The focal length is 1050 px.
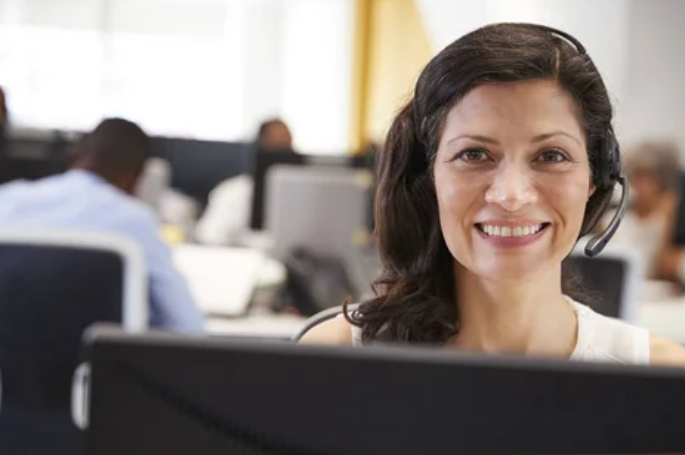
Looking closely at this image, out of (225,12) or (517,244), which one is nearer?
(517,244)

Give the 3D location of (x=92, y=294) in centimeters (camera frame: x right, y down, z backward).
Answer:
(-54, 15, -228)

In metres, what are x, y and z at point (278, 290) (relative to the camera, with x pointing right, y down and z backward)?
(-0.21, 0.21, -3.54)

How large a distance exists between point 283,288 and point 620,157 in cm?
227

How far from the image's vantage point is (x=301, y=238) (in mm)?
3686

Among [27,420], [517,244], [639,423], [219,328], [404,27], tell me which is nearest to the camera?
[639,423]

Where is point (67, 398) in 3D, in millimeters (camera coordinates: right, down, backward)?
(-631, 392, -2408)

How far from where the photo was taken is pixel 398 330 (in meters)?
1.31

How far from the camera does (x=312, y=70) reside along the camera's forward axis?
10.6 metres

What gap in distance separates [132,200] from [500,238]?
175 cm

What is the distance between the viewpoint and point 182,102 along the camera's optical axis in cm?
1006

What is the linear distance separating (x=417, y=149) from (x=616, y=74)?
18.4ft

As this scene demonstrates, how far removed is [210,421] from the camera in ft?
2.16

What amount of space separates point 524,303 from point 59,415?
1.44 m

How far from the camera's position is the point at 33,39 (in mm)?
9698

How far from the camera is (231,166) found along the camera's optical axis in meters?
4.67

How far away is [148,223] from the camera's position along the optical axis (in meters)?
2.69

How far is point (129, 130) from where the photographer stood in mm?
2888

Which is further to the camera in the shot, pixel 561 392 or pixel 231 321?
pixel 231 321

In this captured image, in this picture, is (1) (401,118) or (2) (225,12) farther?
(2) (225,12)

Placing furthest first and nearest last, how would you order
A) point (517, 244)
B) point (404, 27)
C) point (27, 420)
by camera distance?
point (404, 27), point (27, 420), point (517, 244)

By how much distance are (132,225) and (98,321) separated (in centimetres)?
43

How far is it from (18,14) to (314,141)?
3054mm
